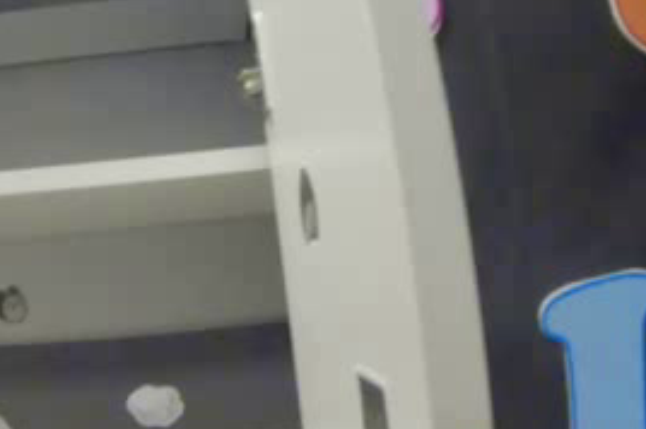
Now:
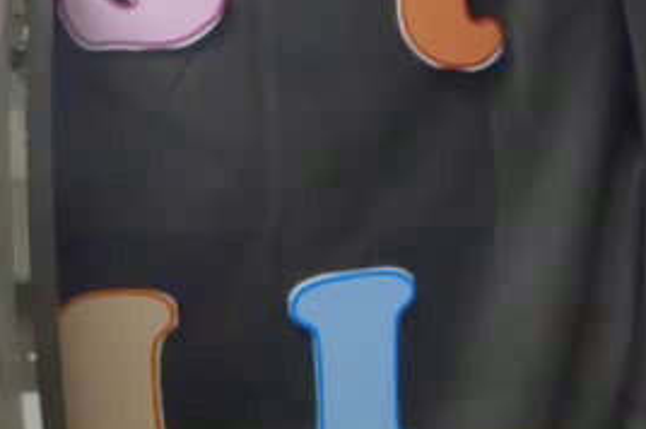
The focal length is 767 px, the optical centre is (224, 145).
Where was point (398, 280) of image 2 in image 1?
[643, 281]
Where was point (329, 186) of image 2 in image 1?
[568, 192]
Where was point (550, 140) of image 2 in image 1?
out of view
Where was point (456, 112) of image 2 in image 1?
out of view
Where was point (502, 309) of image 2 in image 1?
out of view
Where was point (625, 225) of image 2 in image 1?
out of view
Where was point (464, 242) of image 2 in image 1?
out of view
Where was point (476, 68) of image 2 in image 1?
out of view
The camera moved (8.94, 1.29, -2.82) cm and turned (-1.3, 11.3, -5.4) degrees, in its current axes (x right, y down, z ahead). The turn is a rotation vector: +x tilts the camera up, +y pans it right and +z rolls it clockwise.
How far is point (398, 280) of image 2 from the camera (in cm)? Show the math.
Same point in image 1: (643, 281)
Lens distortion: too large to triangulate
Estimated depth ≈ 85.1 cm
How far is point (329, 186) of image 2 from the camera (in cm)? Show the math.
Same point in image 1: (568, 192)
Lens distortion: too large to triangulate
Estimated depth ≈ 85.7 cm
